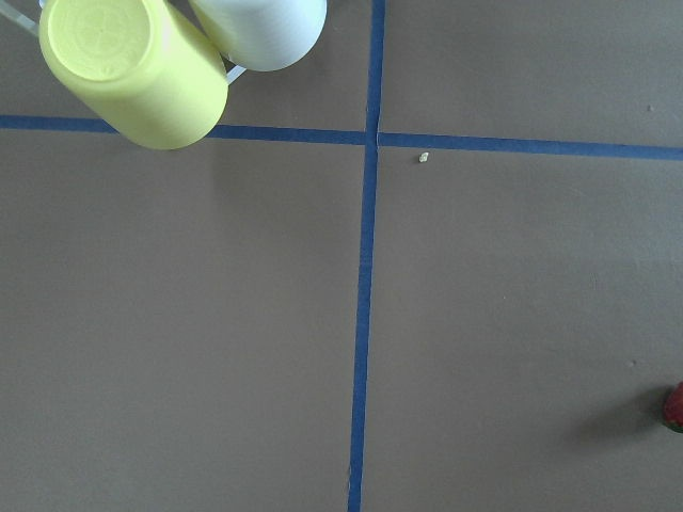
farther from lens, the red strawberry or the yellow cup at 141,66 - The red strawberry
